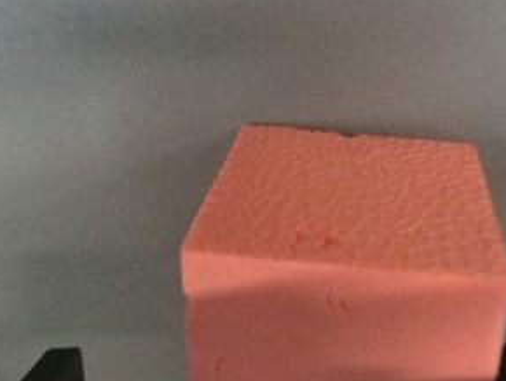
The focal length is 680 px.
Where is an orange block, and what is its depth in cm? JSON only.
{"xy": [346, 266], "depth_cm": 11.8}
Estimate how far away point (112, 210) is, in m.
0.184
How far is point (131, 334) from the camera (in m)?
0.197
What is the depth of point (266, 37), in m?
0.164
